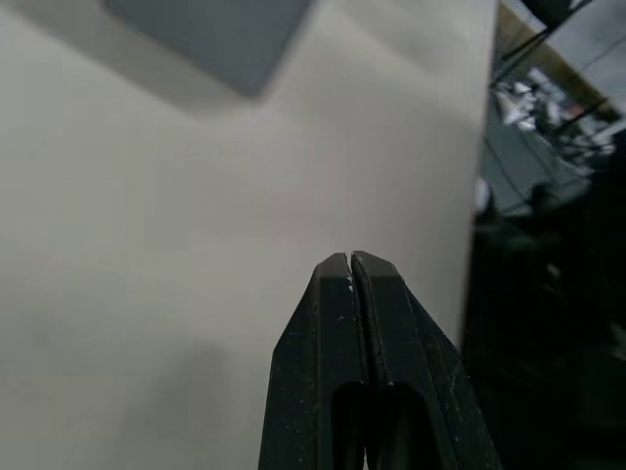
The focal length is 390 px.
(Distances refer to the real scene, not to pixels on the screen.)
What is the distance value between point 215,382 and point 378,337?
0.075 meters

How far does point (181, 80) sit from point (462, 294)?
0.172 metres

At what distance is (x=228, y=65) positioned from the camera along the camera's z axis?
6.87 inches

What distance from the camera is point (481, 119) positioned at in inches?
10.73

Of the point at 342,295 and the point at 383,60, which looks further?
the point at 383,60

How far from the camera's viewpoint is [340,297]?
0.238ft

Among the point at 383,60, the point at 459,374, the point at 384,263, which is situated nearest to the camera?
the point at 459,374

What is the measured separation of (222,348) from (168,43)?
134 millimetres

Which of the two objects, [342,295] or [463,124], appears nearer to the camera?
[342,295]

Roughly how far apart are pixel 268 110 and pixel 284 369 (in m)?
0.146

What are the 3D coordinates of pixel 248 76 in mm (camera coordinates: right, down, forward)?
(-31, -74, 178)

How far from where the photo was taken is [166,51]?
17.0cm

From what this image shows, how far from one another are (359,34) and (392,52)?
0.026 metres

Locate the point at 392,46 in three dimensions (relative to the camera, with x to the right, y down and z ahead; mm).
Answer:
(51, -125, 252)

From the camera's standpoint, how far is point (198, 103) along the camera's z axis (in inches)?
6.61

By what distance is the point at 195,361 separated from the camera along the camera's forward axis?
120 millimetres

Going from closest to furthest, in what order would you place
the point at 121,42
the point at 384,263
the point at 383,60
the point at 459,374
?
the point at 459,374 → the point at 384,263 → the point at 121,42 → the point at 383,60

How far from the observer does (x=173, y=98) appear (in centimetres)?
16.3

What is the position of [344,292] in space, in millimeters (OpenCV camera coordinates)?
(6, 11, 74)

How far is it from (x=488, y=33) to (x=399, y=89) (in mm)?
154

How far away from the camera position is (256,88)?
18.1 cm

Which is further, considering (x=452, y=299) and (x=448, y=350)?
(x=452, y=299)

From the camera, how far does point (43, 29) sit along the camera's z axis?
0.147 metres
